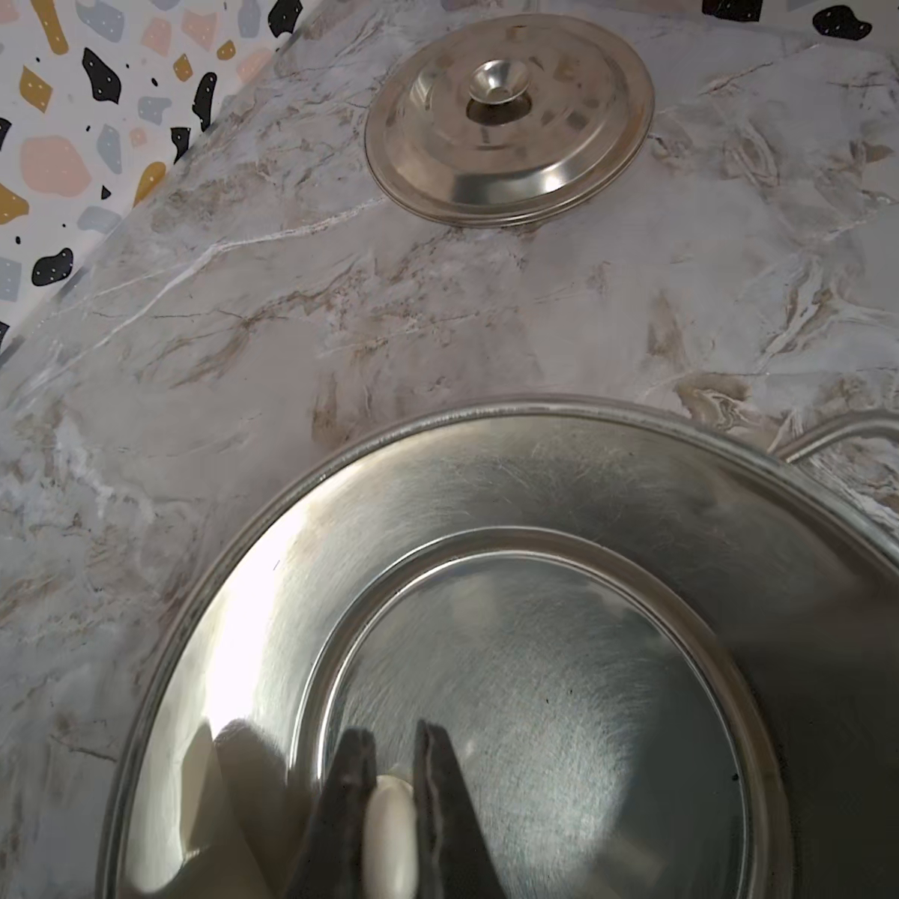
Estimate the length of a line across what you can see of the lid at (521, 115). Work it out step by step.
True size ≈ 26.3 cm
Opposite edges: (374, 176), (644, 65)
Size in pixels = √((644 − 374)² + (176 − 65)²) = 292 px
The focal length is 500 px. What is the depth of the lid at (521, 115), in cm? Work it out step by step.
Depth = focal length × true size ÷ size in pixels = 500 × 26.3 ÷ 292 = 45.0 cm
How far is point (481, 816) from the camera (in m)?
0.28
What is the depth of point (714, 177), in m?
0.41
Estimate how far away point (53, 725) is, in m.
0.34
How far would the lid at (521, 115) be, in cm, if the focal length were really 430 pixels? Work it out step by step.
Depth = focal length × true size ÷ size in pixels = 430 × 26.3 ÷ 292 = 38.7 cm
